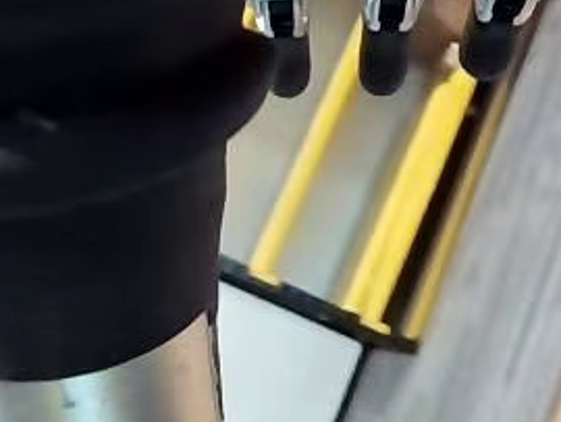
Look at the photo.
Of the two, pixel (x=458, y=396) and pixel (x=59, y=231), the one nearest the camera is pixel (x=59, y=231).
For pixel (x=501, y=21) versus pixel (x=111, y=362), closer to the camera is pixel (x=111, y=362).
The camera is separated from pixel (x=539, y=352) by 1250 millimetres.
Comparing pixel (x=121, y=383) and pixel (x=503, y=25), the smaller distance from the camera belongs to pixel (x=121, y=383).
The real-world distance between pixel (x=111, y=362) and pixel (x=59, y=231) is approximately 25 millimetres.
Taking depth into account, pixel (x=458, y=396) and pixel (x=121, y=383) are 1506 millimetres apart.
